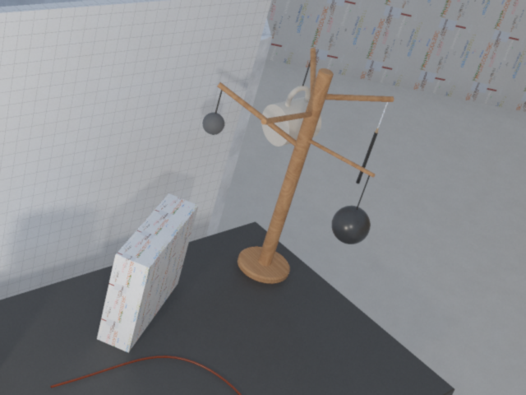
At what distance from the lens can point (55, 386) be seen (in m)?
1.38

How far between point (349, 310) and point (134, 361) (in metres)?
0.45

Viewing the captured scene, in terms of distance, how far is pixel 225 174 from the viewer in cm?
260.6

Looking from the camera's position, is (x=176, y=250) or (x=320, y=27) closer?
(x=176, y=250)

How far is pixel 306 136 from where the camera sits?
1.61 meters

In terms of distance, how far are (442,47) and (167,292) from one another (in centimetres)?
314.6

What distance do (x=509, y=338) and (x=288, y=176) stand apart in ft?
5.31

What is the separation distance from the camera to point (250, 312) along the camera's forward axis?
65.05 inches

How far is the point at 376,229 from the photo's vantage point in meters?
3.36

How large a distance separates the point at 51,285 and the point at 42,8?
463 millimetres

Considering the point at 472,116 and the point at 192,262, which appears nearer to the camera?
the point at 192,262

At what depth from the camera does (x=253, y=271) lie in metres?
1.73

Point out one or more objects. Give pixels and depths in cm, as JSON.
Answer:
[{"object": "box", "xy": [146, 271], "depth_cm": 140.2}]

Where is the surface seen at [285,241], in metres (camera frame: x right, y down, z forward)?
(0.076, 0.148, 3.143)

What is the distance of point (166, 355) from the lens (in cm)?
149.8

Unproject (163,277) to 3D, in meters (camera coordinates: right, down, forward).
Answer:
(-0.163, 0.132, 1.530)

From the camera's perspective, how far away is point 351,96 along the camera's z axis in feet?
5.28

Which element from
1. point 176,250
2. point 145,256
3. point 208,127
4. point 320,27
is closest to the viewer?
point 145,256
